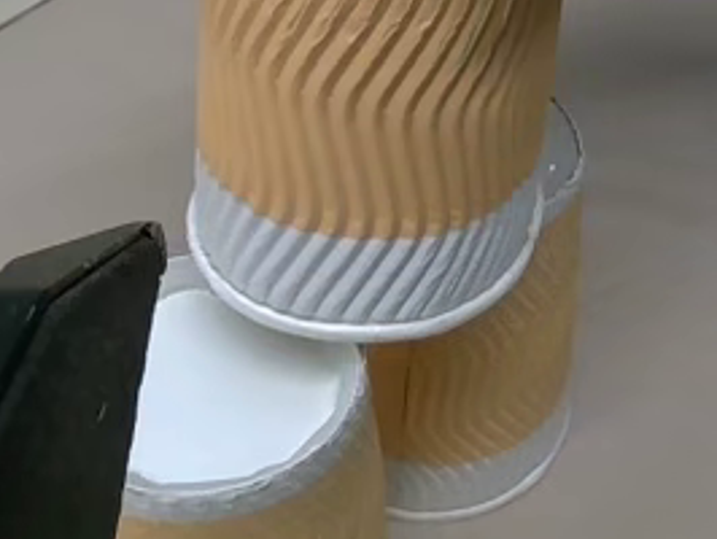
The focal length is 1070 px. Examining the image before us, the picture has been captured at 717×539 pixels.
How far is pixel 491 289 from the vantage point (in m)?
0.17

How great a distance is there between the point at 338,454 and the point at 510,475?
0.09 meters

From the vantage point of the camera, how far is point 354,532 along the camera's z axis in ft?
0.60

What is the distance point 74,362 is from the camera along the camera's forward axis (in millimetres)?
82

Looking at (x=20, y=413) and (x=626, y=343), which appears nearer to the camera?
(x=20, y=413)

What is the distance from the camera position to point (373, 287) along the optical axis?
0.543ft

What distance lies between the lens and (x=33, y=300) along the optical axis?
0.257ft

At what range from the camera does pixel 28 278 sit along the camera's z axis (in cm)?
8.2

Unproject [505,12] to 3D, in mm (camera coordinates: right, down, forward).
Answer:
(21, -36, 145)

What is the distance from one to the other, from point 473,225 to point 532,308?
58mm

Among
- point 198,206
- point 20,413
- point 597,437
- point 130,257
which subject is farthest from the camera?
point 597,437

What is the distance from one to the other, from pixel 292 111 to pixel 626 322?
16.6cm

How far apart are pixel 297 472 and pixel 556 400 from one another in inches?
4.00

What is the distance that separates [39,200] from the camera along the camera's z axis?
0.32 meters

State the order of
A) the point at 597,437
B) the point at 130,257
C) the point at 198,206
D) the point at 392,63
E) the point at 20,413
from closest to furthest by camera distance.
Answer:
1. the point at 20,413
2. the point at 130,257
3. the point at 392,63
4. the point at 198,206
5. the point at 597,437

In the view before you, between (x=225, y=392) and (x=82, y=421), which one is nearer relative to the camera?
(x=82, y=421)

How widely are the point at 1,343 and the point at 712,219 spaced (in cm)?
27.8

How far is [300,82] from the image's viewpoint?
14.7cm

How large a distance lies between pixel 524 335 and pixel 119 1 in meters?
0.25

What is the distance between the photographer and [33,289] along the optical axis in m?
0.08

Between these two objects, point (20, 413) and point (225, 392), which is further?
point (225, 392)

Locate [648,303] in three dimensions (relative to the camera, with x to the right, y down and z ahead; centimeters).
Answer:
(8.1, 0.9, 29.5)

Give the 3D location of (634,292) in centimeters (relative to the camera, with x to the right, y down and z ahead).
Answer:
(7.8, 0.6, 29.7)
